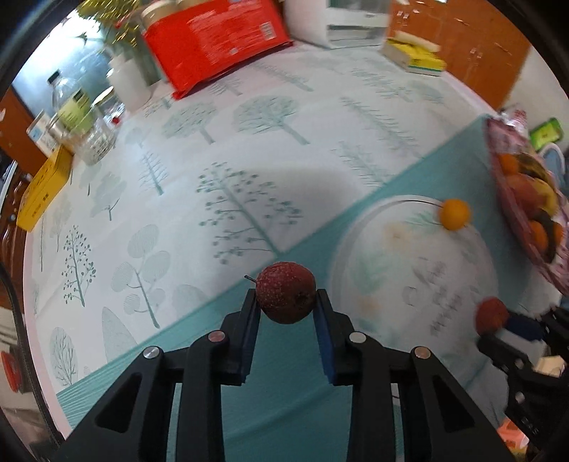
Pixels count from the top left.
pixel x=121, y=298 range from camera	0.17 m.
pixel x=240, y=121 camera depth	0.24 m.
farther one between pixel x=375, y=174 and pixel x=309, y=304	Pixel x=375, y=174.
depth of pixel x=418, y=209	0.19 m.
shallower of pixel x=304, y=342 and pixel x=318, y=245	Pixel x=304, y=342.
estimated 3D distance, pixel x=309, y=304 to pixel x=318, y=245	0.09 m.
